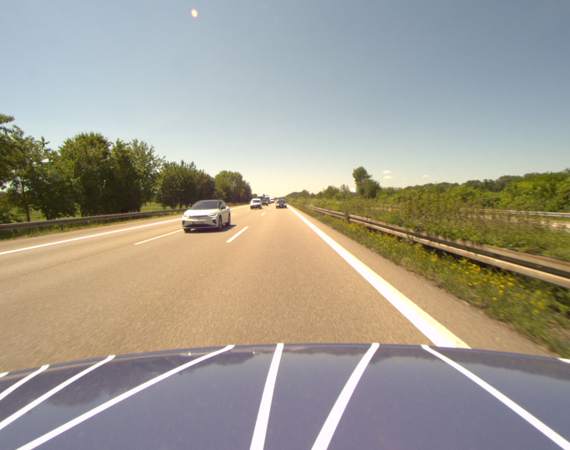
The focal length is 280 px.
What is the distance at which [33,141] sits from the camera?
2179 centimetres

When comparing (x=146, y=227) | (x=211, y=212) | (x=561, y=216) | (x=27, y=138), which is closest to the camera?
(x=211, y=212)

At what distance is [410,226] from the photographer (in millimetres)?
7006

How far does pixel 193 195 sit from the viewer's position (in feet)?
174

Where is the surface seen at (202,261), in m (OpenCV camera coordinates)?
(-2.25, 0.98, 7.70)

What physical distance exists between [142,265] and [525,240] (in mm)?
8374

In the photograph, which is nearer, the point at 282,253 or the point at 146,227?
the point at 282,253

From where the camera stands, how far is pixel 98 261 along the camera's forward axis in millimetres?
8204

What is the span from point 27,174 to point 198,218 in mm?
15551

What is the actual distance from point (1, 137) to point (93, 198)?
754 cm

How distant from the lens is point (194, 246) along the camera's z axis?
1055cm

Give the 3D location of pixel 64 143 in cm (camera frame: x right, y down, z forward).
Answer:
(-2242, -827, 2770)

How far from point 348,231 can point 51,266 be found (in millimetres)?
9846

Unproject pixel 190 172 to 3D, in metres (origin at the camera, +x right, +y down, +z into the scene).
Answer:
(-17.85, -9.99, 52.48)

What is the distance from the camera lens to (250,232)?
14141mm

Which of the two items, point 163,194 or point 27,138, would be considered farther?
point 163,194

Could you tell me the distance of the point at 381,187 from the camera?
258 feet

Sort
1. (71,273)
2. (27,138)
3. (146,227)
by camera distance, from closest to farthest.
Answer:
(71,273) → (146,227) → (27,138)

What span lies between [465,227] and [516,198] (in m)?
33.3

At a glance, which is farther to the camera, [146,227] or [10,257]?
[146,227]

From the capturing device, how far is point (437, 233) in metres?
5.99

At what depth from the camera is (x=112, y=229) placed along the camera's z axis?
18525 mm

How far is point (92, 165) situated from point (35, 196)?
16.8ft
